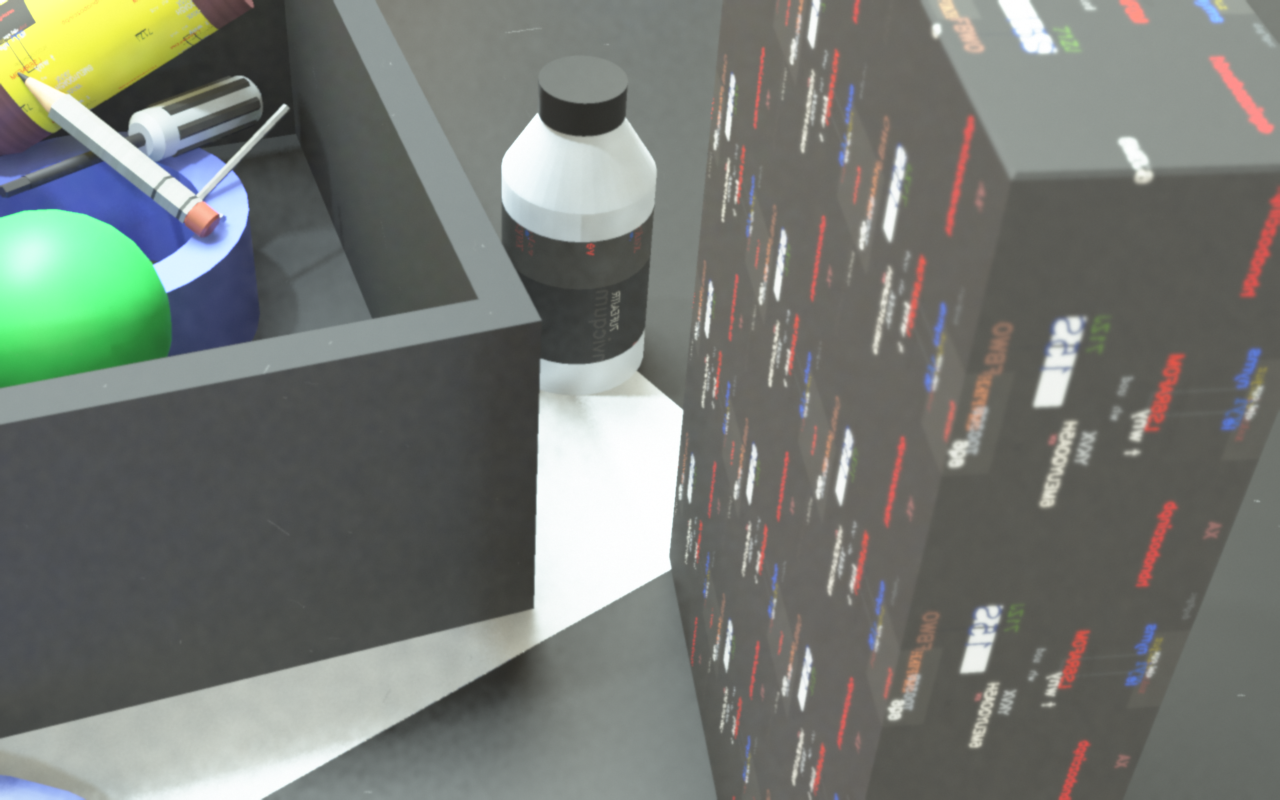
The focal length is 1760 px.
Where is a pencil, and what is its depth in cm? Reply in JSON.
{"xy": [125, 158], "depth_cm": 61.4}
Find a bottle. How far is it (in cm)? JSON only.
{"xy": [582, 225], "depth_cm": 59.6}
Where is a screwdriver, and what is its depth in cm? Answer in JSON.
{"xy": [169, 128], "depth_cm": 64.2}
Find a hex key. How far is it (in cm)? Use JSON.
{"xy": [244, 151], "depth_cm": 64.4}
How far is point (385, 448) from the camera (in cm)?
50.0
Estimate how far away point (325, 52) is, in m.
0.649
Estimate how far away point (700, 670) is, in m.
0.535
